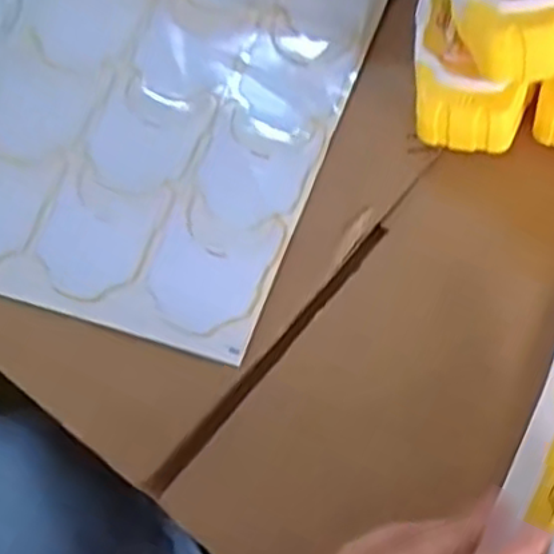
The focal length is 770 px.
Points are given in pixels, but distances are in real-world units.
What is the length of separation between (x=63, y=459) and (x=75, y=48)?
22.4 cm

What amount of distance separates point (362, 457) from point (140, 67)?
0.245 m

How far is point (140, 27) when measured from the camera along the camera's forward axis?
46.9 cm

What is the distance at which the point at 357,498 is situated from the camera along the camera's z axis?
13.52 inches

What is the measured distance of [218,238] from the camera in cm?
40.3

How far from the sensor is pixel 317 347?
1.242ft

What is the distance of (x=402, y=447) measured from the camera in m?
0.349

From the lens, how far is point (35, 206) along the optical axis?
430 mm

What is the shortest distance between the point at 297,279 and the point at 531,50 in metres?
0.151

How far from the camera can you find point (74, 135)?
1.449 feet

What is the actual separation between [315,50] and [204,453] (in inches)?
9.12

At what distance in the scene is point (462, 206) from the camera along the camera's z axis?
1.295 feet

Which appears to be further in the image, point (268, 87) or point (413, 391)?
point (268, 87)

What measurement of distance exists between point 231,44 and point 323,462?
0.778 ft

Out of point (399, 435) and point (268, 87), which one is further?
point (268, 87)

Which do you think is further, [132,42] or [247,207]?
[132,42]

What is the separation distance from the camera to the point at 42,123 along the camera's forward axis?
44.8 centimetres

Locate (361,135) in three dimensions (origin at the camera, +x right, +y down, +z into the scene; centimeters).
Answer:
(4.6, -7.4, 42.2)

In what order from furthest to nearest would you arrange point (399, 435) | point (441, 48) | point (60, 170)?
1. point (60, 170)
2. point (441, 48)
3. point (399, 435)

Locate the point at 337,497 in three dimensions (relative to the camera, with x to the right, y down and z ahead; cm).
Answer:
(2.7, 10.1, 34.6)

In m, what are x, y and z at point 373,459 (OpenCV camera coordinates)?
(0.044, 0.085, 0.350)

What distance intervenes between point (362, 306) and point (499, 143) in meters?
0.106

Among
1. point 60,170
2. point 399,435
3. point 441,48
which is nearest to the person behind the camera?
point 399,435
